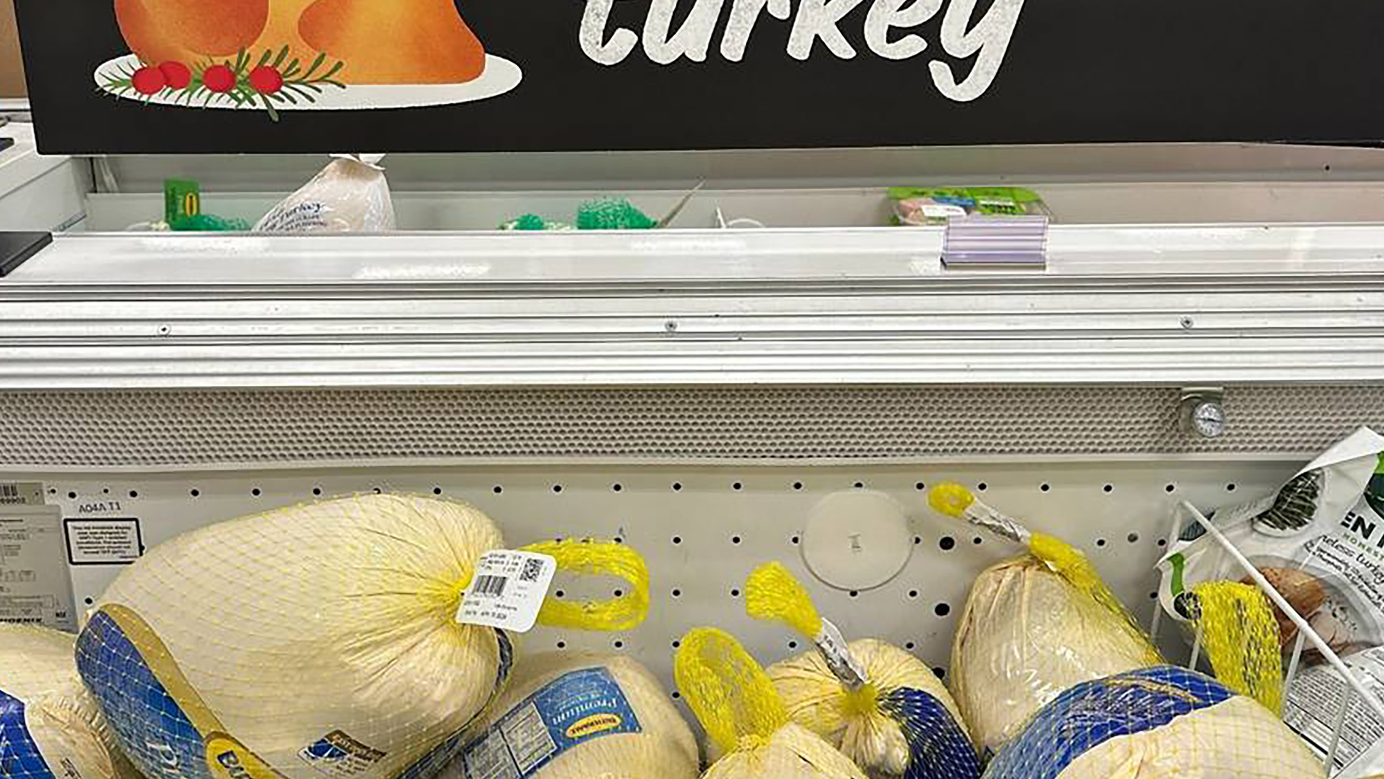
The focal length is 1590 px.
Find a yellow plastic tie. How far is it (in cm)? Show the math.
Location: (1242, 640)
Edges: (1217, 582), (1273, 712)
Apparent size = √((1273 - 1217)² + (712 - 582)²) = 142 px
Actual size ≈ 10.6 cm
Depth = focal length · actual size / apparent size = 1590 · 10.6 / 142 = 118.7 cm
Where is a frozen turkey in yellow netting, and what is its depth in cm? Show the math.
Location: (323, 647)
Edges: (100, 701), (644, 565)
Apparent size = √((644 - 100)² + (701 - 565)²) = 561 px
Actual size ≈ 40.6 cm
Depth = focal length · actual size / apparent size = 1590 · 40.6 / 561 = 115.1 cm
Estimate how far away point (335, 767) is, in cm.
114.6
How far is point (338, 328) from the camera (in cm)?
128.7
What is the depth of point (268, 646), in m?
1.130
